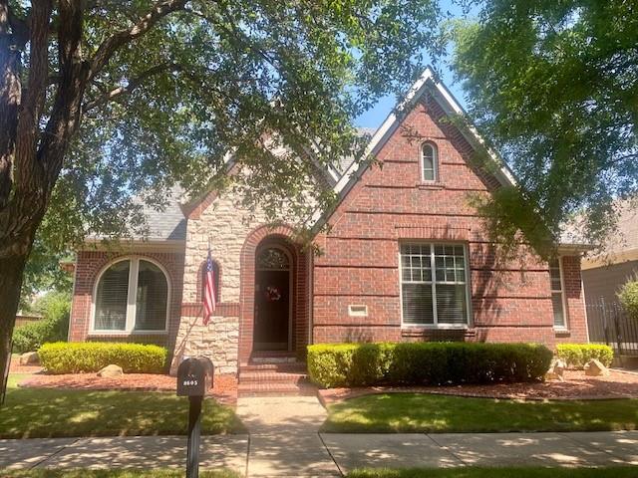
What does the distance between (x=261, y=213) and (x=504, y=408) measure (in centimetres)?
766

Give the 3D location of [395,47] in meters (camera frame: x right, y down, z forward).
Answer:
(1.20, -3.02, 7.65)

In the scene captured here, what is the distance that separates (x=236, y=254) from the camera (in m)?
13.2

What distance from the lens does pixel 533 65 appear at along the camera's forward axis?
22.8 ft

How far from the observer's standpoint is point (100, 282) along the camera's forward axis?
14758mm

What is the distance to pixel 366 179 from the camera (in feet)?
42.7

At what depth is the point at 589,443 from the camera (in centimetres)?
684

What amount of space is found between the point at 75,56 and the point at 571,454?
7.77 metres

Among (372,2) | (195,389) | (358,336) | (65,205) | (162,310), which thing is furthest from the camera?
(162,310)

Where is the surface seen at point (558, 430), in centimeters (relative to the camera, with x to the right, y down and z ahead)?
(372, 297, 754)

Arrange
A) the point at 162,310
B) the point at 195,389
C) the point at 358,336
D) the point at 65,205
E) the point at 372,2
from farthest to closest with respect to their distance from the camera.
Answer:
the point at 162,310 → the point at 358,336 → the point at 65,205 → the point at 372,2 → the point at 195,389

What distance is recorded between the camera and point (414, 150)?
13.4 m

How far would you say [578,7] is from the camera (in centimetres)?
643

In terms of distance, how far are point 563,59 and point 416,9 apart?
2.19 m

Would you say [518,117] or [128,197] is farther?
[128,197]

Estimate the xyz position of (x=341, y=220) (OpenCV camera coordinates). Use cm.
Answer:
(58, -48, 1266)

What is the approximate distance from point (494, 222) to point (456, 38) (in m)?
7.23

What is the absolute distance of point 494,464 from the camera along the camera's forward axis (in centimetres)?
583

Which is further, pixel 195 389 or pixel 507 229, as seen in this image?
pixel 507 229

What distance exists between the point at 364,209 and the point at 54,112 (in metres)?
8.55

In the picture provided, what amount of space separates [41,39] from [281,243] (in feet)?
31.6

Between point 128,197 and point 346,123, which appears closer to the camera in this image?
point 346,123

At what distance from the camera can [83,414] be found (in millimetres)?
8266
